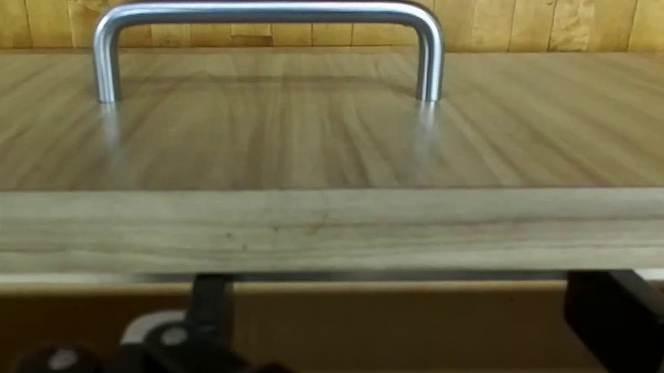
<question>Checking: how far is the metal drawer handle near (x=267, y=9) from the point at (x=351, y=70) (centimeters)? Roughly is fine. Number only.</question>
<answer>6</answer>
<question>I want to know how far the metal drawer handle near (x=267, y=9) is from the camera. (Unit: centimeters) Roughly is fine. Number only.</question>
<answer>19</answer>
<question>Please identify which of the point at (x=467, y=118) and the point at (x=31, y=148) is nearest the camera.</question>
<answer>point at (x=31, y=148)</answer>
